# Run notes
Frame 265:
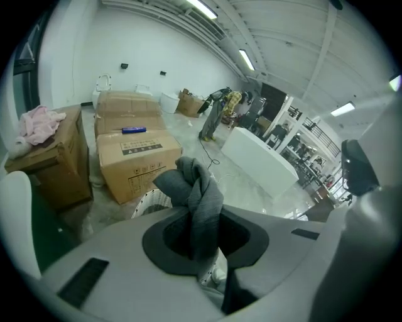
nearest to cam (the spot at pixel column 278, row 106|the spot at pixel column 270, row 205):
spot at pixel column 270, row 205
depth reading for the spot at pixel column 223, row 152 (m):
2.01
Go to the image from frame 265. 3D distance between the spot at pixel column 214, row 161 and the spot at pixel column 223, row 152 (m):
0.49
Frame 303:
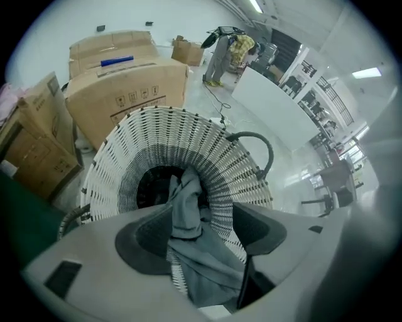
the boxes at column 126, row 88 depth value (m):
0.26
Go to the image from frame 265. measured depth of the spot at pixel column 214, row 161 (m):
1.63
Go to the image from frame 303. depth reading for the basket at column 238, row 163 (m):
0.26
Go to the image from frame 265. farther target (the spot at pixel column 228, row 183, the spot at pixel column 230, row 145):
spot at pixel column 230, row 145
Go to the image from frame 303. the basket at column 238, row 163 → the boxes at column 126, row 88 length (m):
0.48
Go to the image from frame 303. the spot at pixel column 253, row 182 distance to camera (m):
0.23
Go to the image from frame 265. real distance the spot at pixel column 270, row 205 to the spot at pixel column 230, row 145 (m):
1.35
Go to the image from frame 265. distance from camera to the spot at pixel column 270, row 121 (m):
3.90
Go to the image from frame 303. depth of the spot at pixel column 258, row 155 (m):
0.94
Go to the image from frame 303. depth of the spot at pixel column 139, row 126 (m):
0.23
